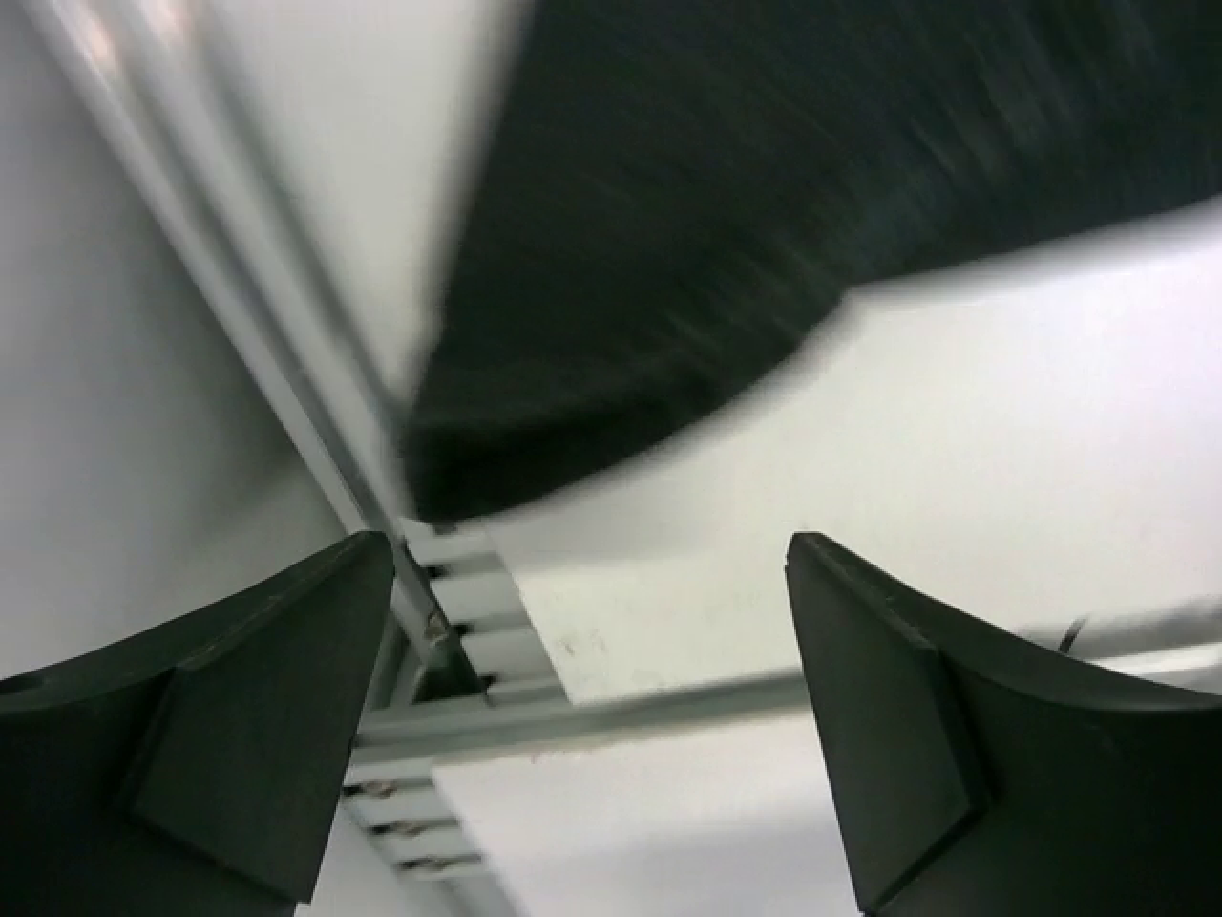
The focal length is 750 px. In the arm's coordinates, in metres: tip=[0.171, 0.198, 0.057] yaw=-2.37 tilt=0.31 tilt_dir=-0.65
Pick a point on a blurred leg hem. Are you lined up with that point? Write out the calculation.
Blurred leg hem: pixel (764, 211)
Going straight down, the gripper lands at: (593, 460)
Error right in the picture ≈ 0.037 m
Error up in the picture ≈ 0.054 m
Picture right, in the arm's axes = (cos(yaw), sin(yaw)) = (cos(-2.37), sin(-2.37)) = (-0.717, -0.697)
Picture up, in the arm's axes = (-sin(yaw), cos(yaw)) = (0.697, -0.717)
Move = error right × picture right + error up × picture up = 0.037 × (-0.717, -0.697) + 0.054 × (0.697, -0.717) = (0.011, -0.065) m
Goal = tip + move = (0.171, 0.198) + (0.011, -0.065) = (0.182, 0.133) m
Distance to move = √(0.011² + (-0.065)²) = 0.066 m
Lined up (within 0.02 m)? 0.066 ≥ 0.02, so no
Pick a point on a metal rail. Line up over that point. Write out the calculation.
Metal rail: pixel (627, 715)
Going straight down, the gripper lands at: (593, 460)
Error right in the picture ≈ 0.008 m
Error up in the picture ≈ -0.128 m
Picture right, in the arm's axes = (cos(yaw), sin(yaw)) = (cos(-2.37), sin(-2.37)) = (-0.717, -0.697)
Picture up, in the arm's axes = (-sin(yaw), cos(yaw)) = (0.697, -0.717)
Move = error right × picture right + error up × picture up = 0.008 × (-0.717, -0.697) + (-0.128) × (0.697, -0.717) = (-0.095, 0.086) m
Goal = tip + move = (0.171, 0.198) + (-0.095, 0.086) = (0.076, 0.284) m
Distance to move = √((-0.095)² + 0.086²) = 0.128 m
Lined up before moving (within 0.02 m)? 0.128 ≥ 0.02, so no
